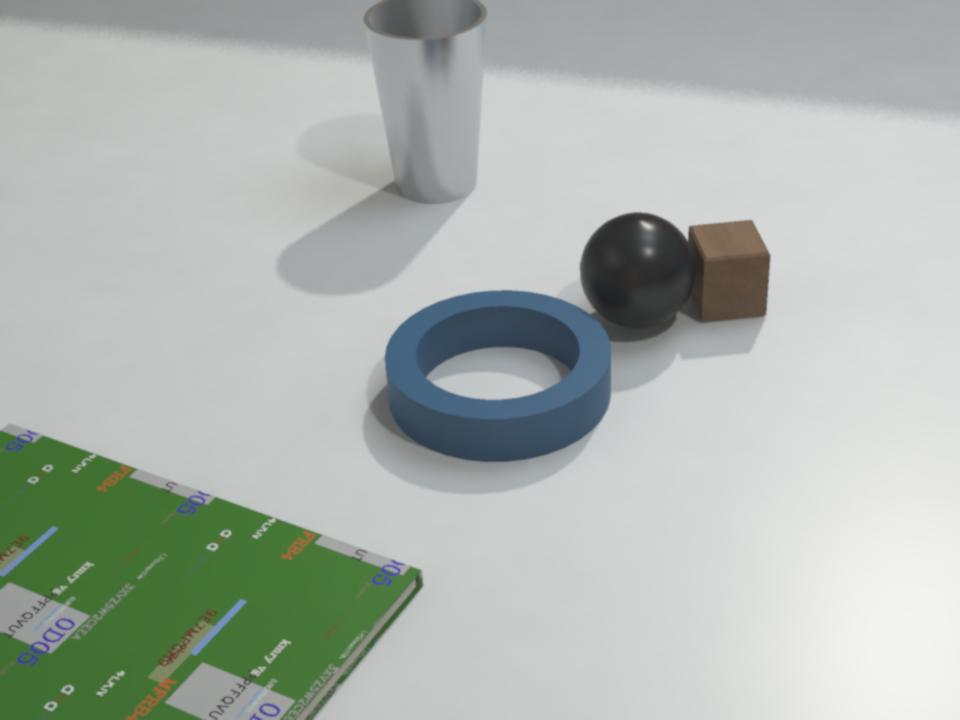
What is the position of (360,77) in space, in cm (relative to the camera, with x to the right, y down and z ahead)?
(-7.9, -18.6, 104.1)

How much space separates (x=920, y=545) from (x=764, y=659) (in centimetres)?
9.5

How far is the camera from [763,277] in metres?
0.775

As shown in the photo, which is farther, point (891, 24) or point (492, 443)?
point (891, 24)

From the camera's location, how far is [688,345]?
77.1cm

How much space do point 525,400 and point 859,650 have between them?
0.602 feet

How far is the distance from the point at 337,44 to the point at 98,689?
60.5cm

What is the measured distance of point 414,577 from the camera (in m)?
0.630

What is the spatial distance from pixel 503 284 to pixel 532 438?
0.147m

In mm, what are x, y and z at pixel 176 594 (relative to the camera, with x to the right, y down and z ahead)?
(-120, 93, 627)

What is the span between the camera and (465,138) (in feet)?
2.882

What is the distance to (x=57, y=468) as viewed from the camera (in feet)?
2.287

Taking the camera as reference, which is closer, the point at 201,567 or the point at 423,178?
the point at 201,567

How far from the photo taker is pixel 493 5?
1132 mm

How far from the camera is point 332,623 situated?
0.610m

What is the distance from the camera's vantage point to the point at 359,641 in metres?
0.602

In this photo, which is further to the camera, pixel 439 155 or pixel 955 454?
pixel 439 155
